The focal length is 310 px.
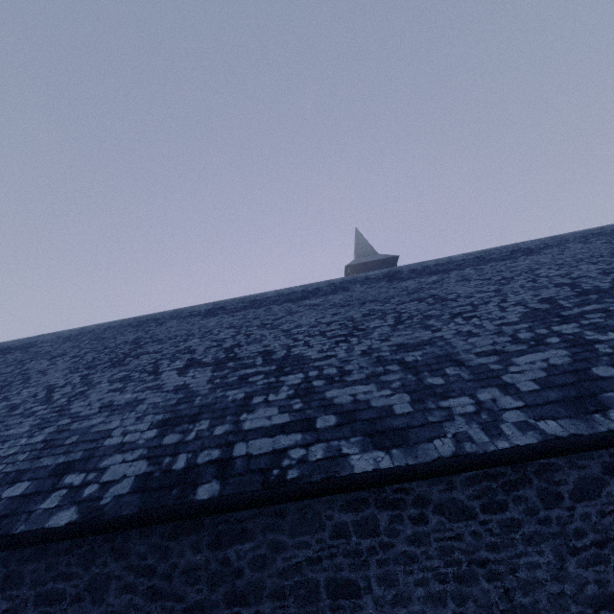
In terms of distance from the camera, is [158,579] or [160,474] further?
[160,474]

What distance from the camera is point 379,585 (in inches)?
144

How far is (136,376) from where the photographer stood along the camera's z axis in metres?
7.74

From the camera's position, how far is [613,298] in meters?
6.89

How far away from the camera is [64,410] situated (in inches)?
269

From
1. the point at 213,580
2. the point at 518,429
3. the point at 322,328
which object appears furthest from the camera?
the point at 322,328

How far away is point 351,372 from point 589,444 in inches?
140

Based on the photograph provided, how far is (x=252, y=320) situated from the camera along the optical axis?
10.2 m

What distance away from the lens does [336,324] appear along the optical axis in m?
8.69

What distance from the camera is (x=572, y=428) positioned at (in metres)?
3.98

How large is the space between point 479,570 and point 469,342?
391 cm

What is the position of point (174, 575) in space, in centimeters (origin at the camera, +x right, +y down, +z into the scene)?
(-168, 340, 389)

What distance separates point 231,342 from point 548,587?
24.6ft

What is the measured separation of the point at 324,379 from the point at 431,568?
3180mm

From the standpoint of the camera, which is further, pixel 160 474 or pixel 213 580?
pixel 160 474

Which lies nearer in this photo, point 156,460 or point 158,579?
point 158,579

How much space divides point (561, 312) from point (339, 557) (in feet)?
22.2

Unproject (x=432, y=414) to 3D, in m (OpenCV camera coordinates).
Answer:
(1.91, 1.64, 4.67)

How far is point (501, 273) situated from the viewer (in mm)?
9938

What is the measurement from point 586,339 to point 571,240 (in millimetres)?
8366

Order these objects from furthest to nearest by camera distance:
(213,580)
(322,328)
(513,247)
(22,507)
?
1. (513,247)
2. (322,328)
3. (22,507)
4. (213,580)

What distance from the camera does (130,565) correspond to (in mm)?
3979

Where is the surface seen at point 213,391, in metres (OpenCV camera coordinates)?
(-1.95, 1.77, 6.40)
